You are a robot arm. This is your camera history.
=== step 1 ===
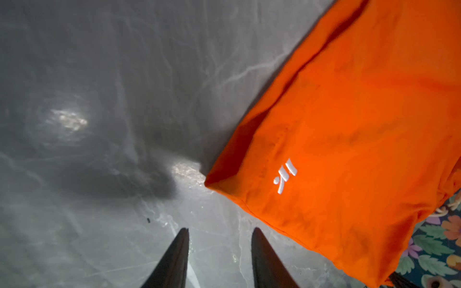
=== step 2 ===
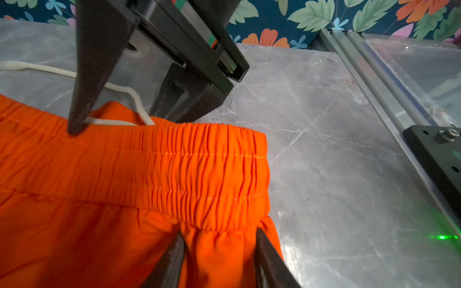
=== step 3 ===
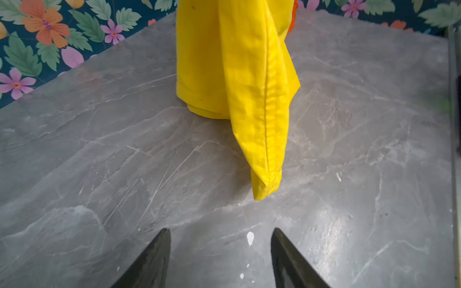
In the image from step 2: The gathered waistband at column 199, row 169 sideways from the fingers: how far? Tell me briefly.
1.1cm left or so.
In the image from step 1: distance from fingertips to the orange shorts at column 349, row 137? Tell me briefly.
I'd put it at 14.5cm.
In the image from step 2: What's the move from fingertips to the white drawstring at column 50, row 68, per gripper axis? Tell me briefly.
Looks like 19.1cm left, 8.0cm up and 14.0cm forward.
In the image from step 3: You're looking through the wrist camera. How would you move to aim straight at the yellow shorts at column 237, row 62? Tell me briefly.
The offset is 1.4cm right and 8.6cm up.
